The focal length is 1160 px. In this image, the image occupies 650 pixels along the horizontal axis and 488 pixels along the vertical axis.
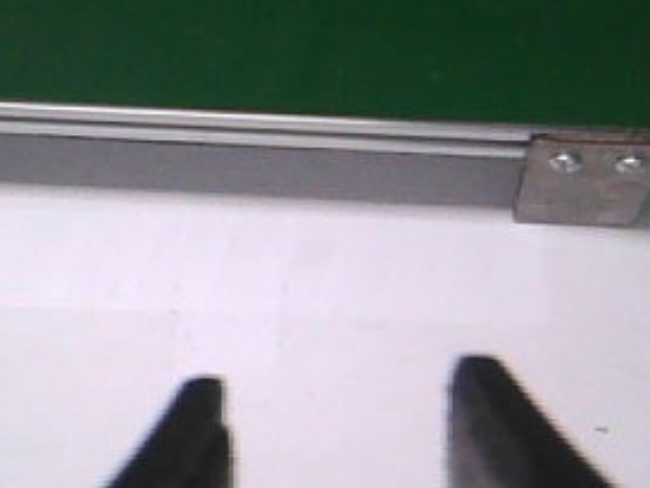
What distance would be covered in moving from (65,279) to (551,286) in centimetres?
13.9

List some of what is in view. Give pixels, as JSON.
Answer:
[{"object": "metal rail", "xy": [53, 146]}]

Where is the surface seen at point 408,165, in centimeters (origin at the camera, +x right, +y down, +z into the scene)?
(2.3, -2.2, 32.6)

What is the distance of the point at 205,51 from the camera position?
28.0 cm

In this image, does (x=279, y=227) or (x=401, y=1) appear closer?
(x=401, y=1)

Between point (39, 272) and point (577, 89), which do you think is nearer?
point (577, 89)

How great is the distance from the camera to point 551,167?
0.282 metres

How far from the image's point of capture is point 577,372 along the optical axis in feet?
1.057

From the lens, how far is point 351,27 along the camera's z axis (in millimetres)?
279

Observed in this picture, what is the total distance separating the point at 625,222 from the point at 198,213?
12.2 centimetres

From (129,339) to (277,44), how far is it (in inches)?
4.06

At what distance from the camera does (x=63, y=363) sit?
1.099 ft

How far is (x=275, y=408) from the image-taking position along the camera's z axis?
0.326 m

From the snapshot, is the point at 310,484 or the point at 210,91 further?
the point at 310,484

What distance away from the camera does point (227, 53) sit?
0.918ft

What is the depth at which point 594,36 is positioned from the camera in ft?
0.896

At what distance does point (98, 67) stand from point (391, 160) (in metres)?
0.086

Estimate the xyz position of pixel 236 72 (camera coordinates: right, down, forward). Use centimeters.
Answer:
(-2.1, -4.1, 27.8)
